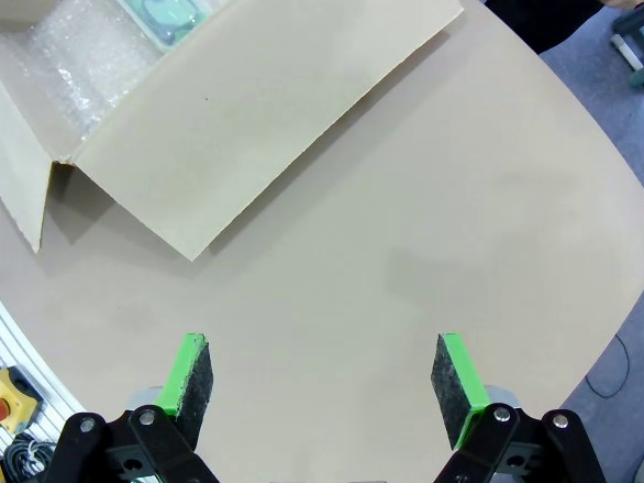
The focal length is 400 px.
> Looking at this photo, what's the depth of the brown table near x=469, y=231?
A. 105.7 centimeters
B. 72.4 centimeters
C. 34.0 centimeters
D. 49.6 centimeters
C. 34.0 centimeters
> Find the depth of the spot at pixel x=232, y=377.
A. 15.9 centimeters
B. 34.3 centimeters
B. 34.3 centimeters
> Please give distance of the mint case near x=156, y=4 from the brown table near x=469, y=231.
A. 37.0 centimeters
B. 7.9 centimeters
C. 17.1 centimeters
A. 37.0 centimeters
> What depth does the camera see the mint case near x=156, y=4 at?
A. 31.9 centimeters
B. 45.5 centimeters
A. 31.9 centimeters
> Could you tell me how far apart the spot at pixel x=251, y=353 and the spot at pixel x=636, y=73 really are?
A. 69.4 centimeters
B. 148.8 centimeters
C. 32.4 centimeters
D. 15.1 centimeters
B. 148.8 centimeters
> Distance of the spot at pixel x=636, y=73 from the lens?
A. 69.5 centimeters
B. 97.9 centimeters
C. 137.8 centimeters
B. 97.9 centimeters
